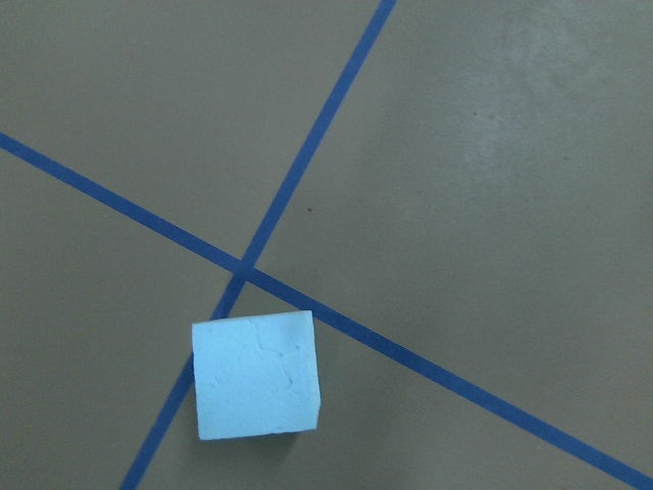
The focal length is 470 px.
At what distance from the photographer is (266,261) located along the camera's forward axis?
312mm

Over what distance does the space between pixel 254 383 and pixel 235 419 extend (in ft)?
0.066

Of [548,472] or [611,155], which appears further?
[611,155]

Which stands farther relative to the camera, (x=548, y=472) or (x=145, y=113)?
(x=145, y=113)

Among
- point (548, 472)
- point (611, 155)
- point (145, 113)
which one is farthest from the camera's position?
point (145, 113)

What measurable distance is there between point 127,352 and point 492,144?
27.8cm

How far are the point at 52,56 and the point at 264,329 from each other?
264 millimetres

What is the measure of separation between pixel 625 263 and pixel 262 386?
0.776 feet

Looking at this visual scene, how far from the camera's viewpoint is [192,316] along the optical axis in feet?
1.019

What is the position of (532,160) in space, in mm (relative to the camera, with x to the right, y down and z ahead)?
(135, -54, 309)

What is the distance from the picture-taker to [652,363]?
11.37 inches

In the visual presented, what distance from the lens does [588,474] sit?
283 millimetres

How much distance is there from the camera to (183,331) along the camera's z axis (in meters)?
0.310

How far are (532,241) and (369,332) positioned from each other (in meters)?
0.119

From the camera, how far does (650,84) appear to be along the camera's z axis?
30.9cm

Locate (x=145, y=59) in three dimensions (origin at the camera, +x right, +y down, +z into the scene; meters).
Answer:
(-0.130, -0.131, 0.336)

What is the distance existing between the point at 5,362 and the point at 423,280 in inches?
11.20

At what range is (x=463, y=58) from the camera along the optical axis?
0.320 m

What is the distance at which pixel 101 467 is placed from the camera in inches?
11.91

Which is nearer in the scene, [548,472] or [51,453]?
[548,472]

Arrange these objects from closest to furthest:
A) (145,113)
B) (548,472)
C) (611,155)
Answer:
(548,472) → (611,155) → (145,113)

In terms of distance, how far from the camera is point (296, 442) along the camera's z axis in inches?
11.66

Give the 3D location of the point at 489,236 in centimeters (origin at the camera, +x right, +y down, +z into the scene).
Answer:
(10.5, -0.5, 30.4)
